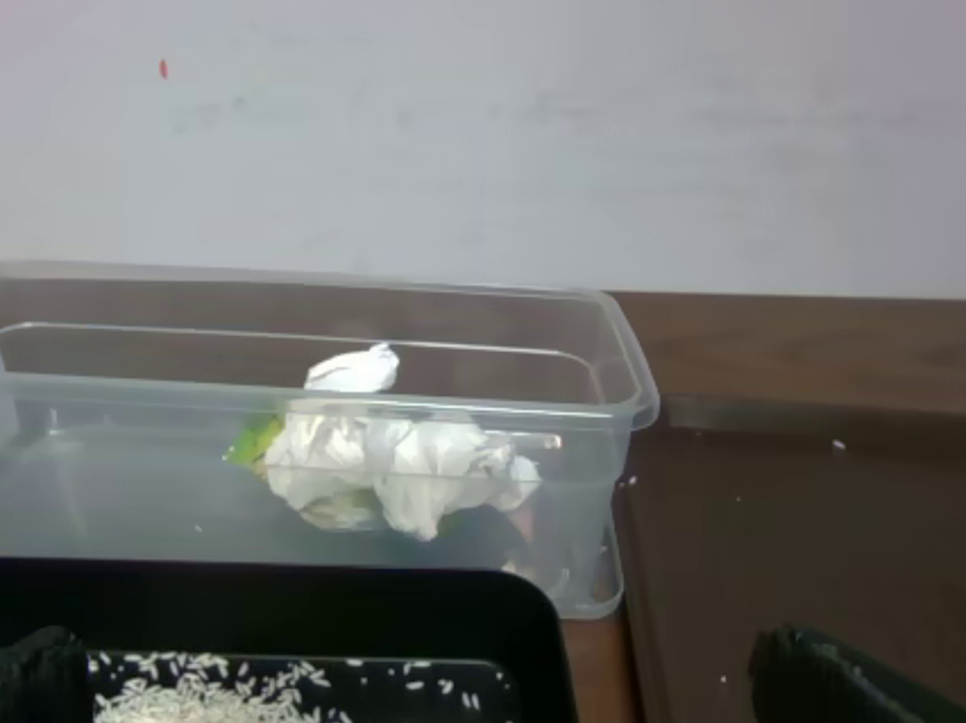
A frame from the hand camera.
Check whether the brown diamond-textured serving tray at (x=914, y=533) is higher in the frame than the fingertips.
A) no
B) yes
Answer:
B
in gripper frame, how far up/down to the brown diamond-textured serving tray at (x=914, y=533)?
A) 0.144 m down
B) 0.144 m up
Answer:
A
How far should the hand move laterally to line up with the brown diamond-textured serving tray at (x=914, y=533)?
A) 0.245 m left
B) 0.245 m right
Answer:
B
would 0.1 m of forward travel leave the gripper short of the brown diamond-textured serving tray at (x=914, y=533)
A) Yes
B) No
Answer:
A
